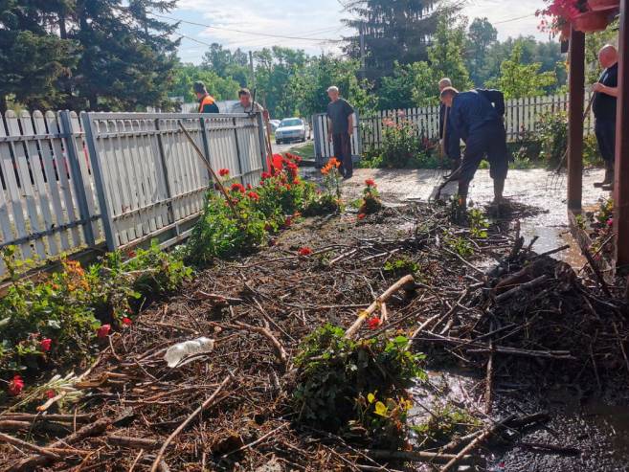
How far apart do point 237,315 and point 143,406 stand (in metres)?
1.39

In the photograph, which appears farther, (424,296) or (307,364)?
(424,296)

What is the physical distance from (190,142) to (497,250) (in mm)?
4274

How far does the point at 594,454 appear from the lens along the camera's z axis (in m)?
2.50

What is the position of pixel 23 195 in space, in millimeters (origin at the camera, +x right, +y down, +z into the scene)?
(-2815, -389, 4791)

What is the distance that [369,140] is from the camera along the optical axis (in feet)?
55.5

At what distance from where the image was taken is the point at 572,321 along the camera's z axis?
3369 mm

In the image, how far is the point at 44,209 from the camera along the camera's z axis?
16.4 feet

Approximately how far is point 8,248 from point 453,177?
623 cm

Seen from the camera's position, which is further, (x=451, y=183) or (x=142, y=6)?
(x=142, y=6)

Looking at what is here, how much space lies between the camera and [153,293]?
4.99 metres

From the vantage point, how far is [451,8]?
3942 cm

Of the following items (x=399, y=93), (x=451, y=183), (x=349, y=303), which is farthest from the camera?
(x=399, y=93)

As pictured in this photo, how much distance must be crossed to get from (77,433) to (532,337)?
2.88 meters

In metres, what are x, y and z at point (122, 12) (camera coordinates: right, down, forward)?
(-10.22, -11.86, 26.32)

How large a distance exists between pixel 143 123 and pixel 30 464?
4.95 meters

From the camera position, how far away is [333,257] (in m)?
5.77

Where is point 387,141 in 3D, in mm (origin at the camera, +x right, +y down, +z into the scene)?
(2245, -2922, 15275)

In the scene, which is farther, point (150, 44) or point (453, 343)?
point (150, 44)

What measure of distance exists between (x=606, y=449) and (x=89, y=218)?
5192mm

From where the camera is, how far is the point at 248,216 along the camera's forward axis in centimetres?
655

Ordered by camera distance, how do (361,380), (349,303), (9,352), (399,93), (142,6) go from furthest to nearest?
1. (142,6)
2. (399,93)
3. (349,303)
4. (9,352)
5. (361,380)

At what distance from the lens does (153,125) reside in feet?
22.2
